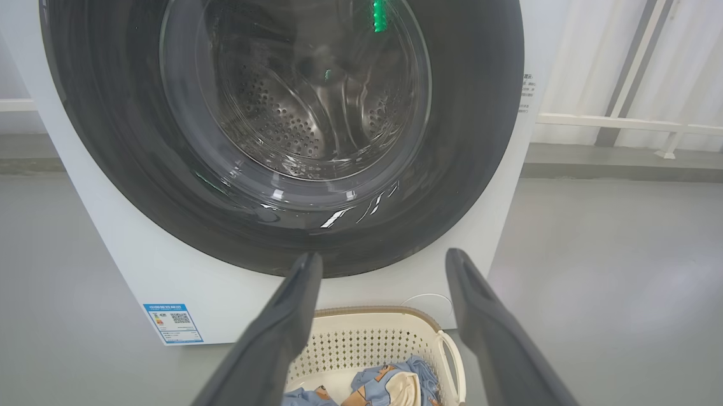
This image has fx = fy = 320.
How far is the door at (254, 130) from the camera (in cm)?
33.1
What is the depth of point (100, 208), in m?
0.388
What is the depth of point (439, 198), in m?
0.398
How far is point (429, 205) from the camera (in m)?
0.403
